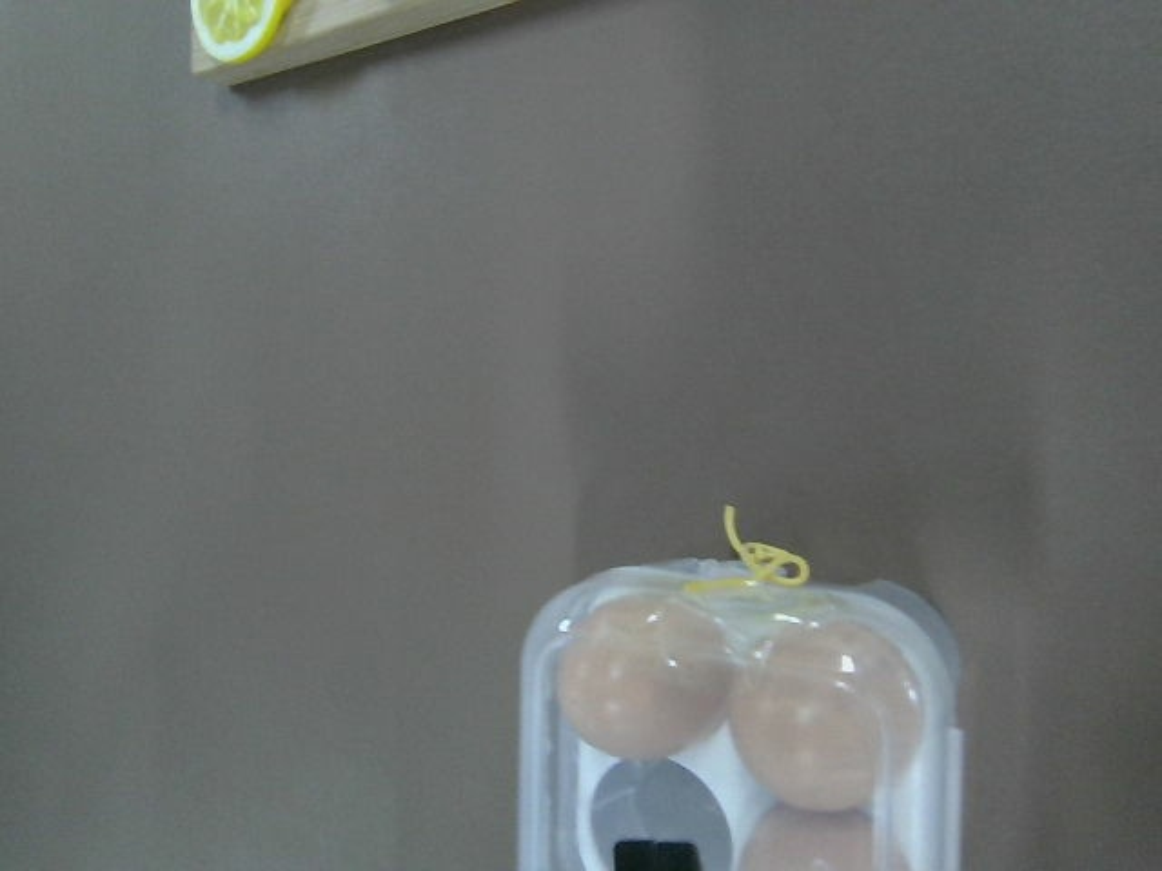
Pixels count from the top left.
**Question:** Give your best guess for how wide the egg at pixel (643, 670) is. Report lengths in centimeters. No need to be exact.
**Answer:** 4 cm

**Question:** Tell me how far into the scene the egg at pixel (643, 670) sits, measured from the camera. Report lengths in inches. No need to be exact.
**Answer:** 8 in

